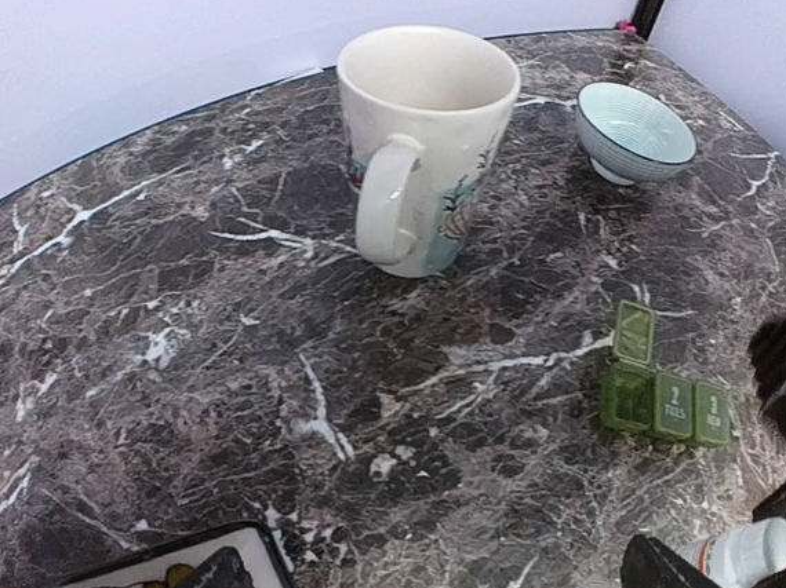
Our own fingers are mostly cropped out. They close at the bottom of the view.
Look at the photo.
To center the bottle at pixel (739, 557) on the tool axis, the gripper moves 120 millimeters right and 56 millimeters down.
I can touch the mug at pixel (428, 91) with my fingertips by moving 5 millimeters left, 108 millimeters up and 230 millimeters forward.
The remaining forward travel before the fingers are even with the bottle at pixel (739, 557) is 32 millimeters.
